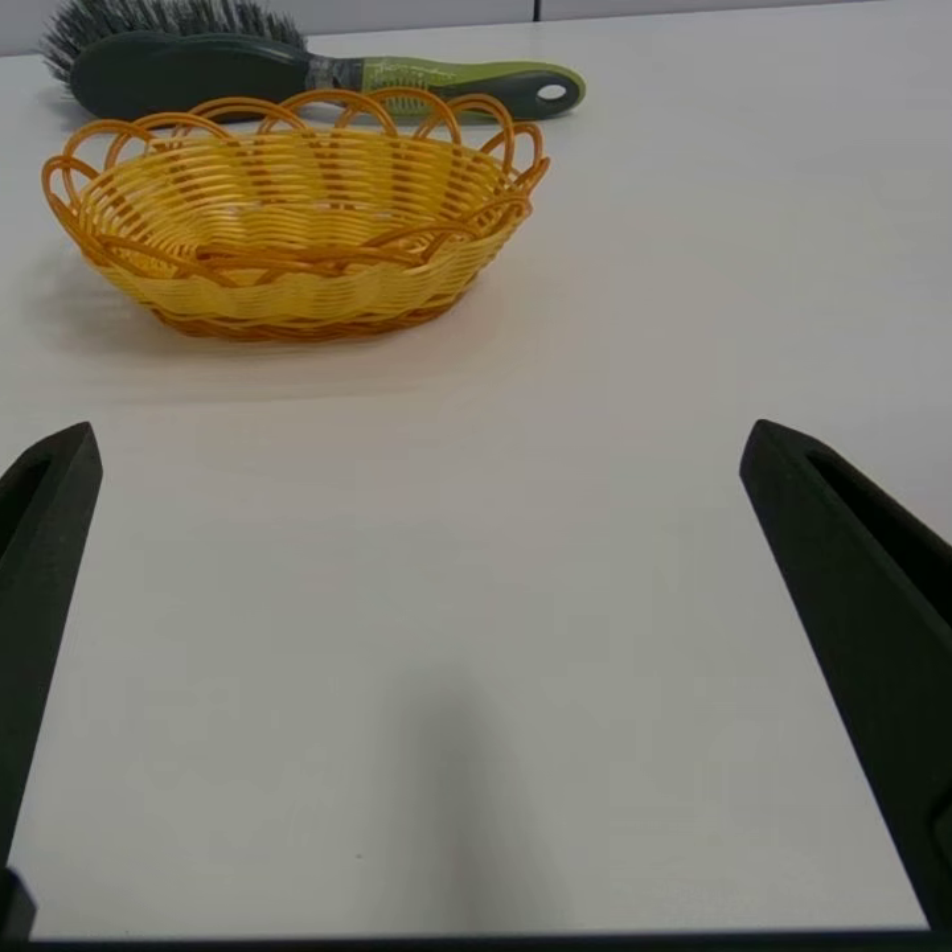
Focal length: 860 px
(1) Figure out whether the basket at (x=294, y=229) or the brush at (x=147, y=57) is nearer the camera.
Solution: The basket.
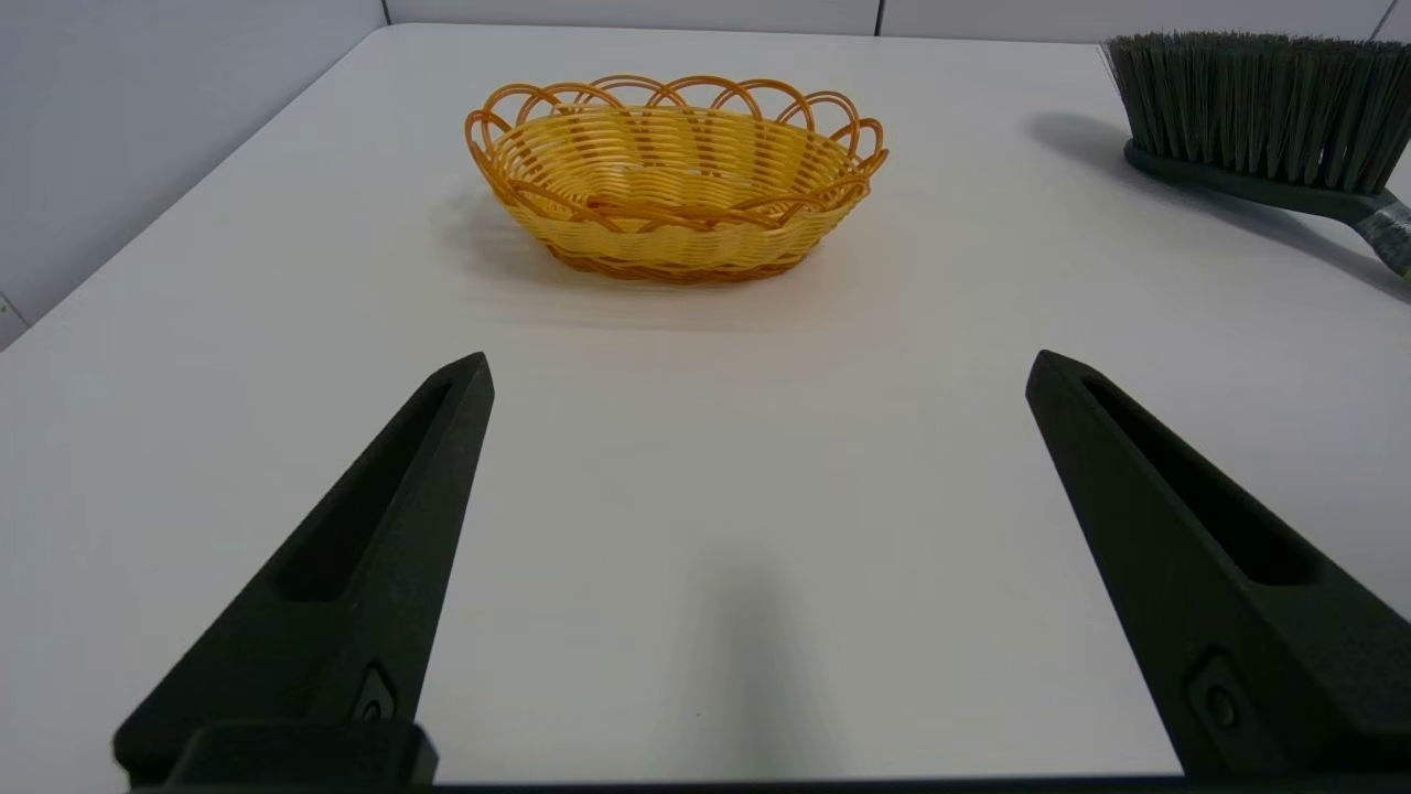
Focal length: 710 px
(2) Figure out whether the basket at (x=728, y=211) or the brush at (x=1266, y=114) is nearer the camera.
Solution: The basket.
